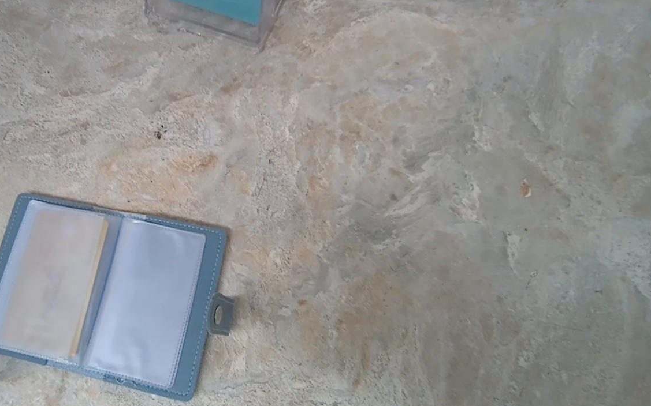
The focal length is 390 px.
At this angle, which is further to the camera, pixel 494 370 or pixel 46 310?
pixel 494 370

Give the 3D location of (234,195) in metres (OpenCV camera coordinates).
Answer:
(-0.068, -0.004, 0.274)

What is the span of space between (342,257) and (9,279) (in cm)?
22.8

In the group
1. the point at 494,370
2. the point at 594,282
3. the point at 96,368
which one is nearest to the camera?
the point at 96,368

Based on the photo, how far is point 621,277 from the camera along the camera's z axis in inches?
11.53

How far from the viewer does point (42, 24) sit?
0.299 metres

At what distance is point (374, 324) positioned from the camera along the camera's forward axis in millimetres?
261

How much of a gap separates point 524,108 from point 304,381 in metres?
0.241

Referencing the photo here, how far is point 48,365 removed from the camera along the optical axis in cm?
22.0

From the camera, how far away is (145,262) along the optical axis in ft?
0.796

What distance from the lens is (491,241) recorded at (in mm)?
289

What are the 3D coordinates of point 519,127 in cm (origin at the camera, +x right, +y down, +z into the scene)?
(13.2, -5.0, 31.8)

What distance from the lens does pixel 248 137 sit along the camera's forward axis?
290 mm

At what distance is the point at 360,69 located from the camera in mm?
319

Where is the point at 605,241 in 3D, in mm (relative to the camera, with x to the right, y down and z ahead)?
(175, 24, 299)

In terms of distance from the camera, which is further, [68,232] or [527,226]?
[527,226]

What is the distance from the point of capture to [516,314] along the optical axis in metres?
0.276

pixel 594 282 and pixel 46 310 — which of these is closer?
pixel 46 310

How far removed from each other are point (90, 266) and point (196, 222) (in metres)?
0.076

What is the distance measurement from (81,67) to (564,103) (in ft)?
1.223

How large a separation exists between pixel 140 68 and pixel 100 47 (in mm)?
42

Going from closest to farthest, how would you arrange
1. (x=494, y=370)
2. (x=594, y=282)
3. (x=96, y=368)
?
(x=96, y=368) < (x=494, y=370) < (x=594, y=282)

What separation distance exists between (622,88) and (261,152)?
0.265 m
